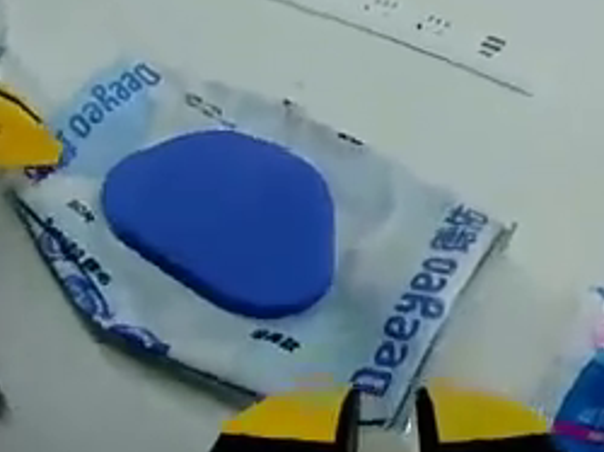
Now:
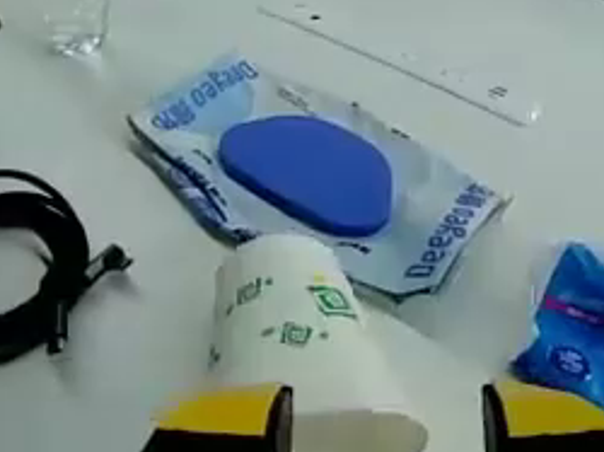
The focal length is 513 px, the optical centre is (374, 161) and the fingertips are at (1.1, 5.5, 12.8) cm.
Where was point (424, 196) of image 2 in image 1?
[382, 244]
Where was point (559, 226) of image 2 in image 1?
[581, 255]
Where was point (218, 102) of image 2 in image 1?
[106, 128]
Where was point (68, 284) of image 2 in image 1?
out of view
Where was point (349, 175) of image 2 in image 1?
[273, 218]
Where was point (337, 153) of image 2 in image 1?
[258, 184]
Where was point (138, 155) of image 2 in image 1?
[14, 218]
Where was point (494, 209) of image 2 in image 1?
[488, 248]
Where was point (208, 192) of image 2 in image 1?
[84, 266]
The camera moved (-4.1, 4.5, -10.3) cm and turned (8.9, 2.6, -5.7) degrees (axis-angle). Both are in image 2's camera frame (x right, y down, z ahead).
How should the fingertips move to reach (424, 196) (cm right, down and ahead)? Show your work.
Same point in image 1: (382, 244)
Lens distortion: small
Corrected for the turn = (382, 244) rotated by (-8.9, -2.6, 5.7) degrees = (346, 328)
Disparity in y = 328 - 196 = 132 px
Pixels from centre = 328 - 161 = 167 px
Depth = (focal length * move down - pixels from centre * move ahead) / disparity = (513 * 4.5 - 167 * (-10.3)) / 132 = (2308.5 - (-1720.1)) / 132 = 4028.6 / 132 = 30.5 cm
Right of the camera = (x - centre x) * depth / focal length = (424 - 374) * 30.5 / 513 = 3.0 cm
Down from the camera = (y - centre y) * depth / focal length = (196 - 161) * 30.5 / 513 = 2.1 cm
Offset = (right, down, depth) - fingertips = (3.0, 2.1, 30.5) - (1.1, 5.5, 12.8) = (1.9, -3.4, 17.7) cm
Between the fingers? no
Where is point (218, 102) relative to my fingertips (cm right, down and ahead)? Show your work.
Same point in image 1: (106, 128)
Lens distortion: too large to triangulate
Depth by eye ~ 33.8 cm
Right of the camera ~ -10.7 cm
Down from the camera ~ -4.0 cm
Offset = (right, down, depth) - fingertips = (-10.7, -4.0, 33.8) - (1.1, 5.5, 12.8) = (-11.8, -9.5, 21.0) cm
Between the fingers? no
